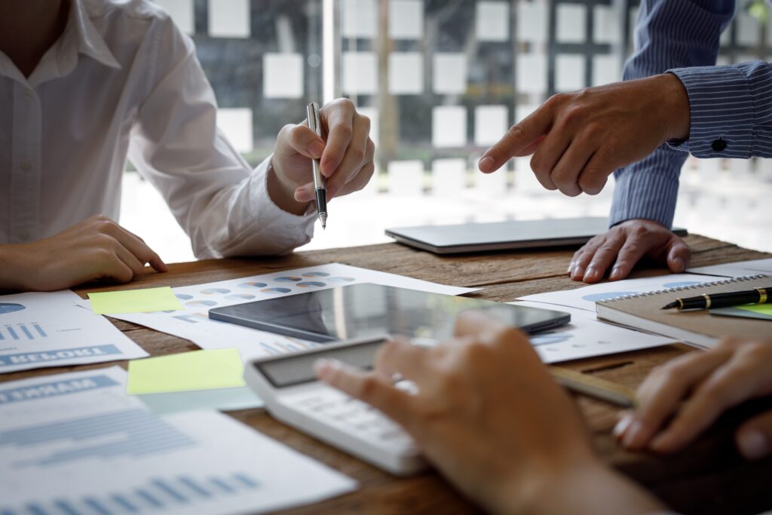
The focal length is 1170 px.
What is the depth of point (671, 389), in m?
0.725
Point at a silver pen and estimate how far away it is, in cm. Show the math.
Pixel: (315, 164)
Edge pixels: (312, 102), (323, 227)
Size in the image = sqrt((323 - 312)**2 + (227 - 102)**2) = 125 px
True size ~ 11.8 cm
Depth = focal length * true size / size in the image = 1170 * 11.8 / 125 = 110.4 cm
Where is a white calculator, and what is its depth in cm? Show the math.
Pixel: (333, 406)
Edge pixels: (258, 359), (424, 467)
Size in the image = sqrt((424 - 258)**2 + (467 - 359)**2) = 198 px
True size ~ 12.5 cm
Depth = focal length * true size / size in the image = 1170 * 12.5 / 198 = 73.9 cm
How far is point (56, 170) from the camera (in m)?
1.381
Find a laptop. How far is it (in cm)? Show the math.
Pixel: (504, 235)
Edge pixels: (388, 235), (682, 228)
Size in the image = sqrt((682 - 388)**2 + (235 - 228)**2) = 294 px
True size ~ 31.4 cm
Depth = focal length * true size / size in the image = 1170 * 31.4 / 294 = 125.0 cm
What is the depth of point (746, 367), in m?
0.735
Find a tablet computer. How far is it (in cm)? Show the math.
Pixel: (376, 314)
Edge pixels: (209, 314), (568, 314)
Size in the image = 568 - 209 = 359 px
True size ~ 28.2 cm
Depth = focal length * true size / size in the image = 1170 * 28.2 / 359 = 91.9 cm
